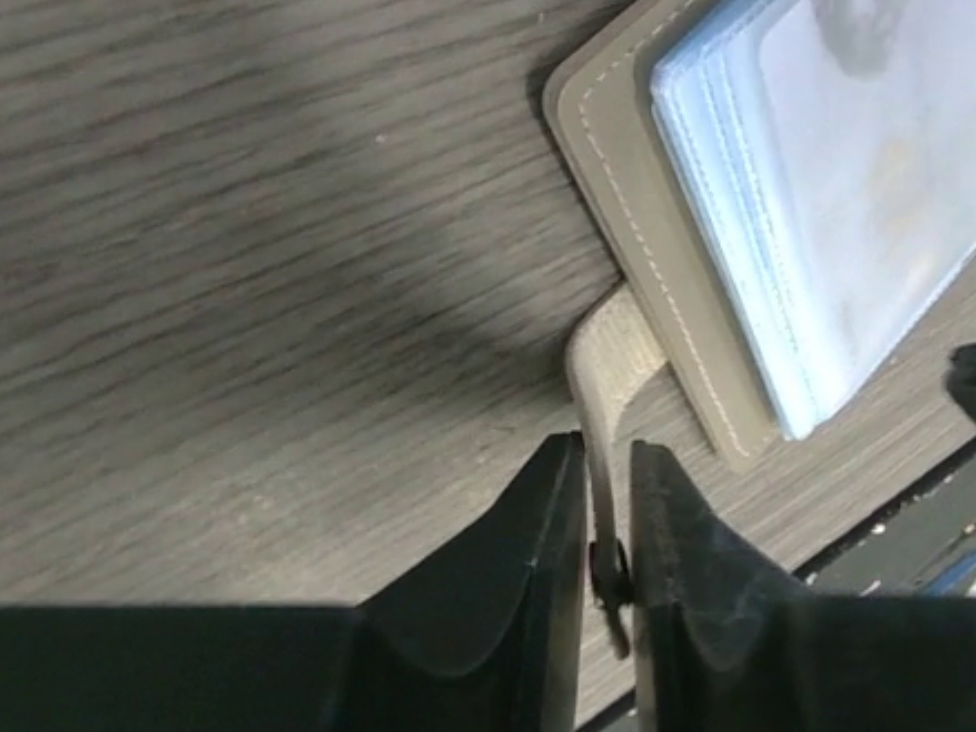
In the pointing direction, the distance still to close between the jaws and the grey bifold card holder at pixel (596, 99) is 2 centimetres.
